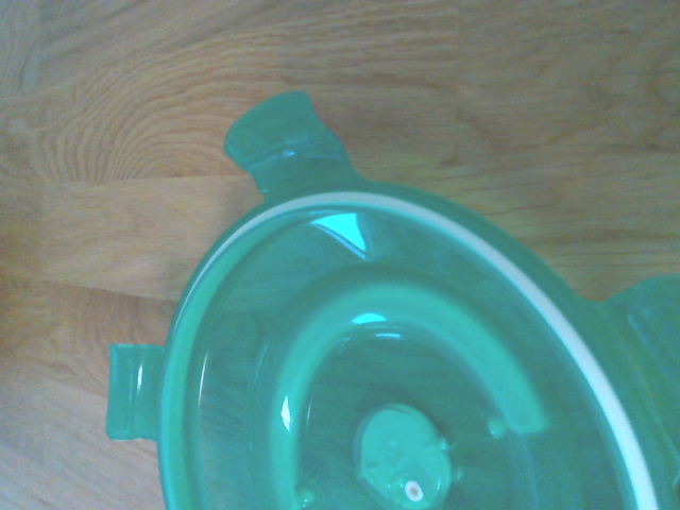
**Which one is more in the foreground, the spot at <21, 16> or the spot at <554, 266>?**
spot at <554, 266>

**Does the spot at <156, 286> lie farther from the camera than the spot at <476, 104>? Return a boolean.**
True

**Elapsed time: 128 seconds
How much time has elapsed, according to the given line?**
128 seconds

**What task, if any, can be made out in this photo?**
No clear task; an object is just being viewed

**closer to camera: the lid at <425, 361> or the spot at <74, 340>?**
lid at <425, 361>

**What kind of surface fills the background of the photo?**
A wood-grain surface

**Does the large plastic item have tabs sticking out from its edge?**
Yes, it does

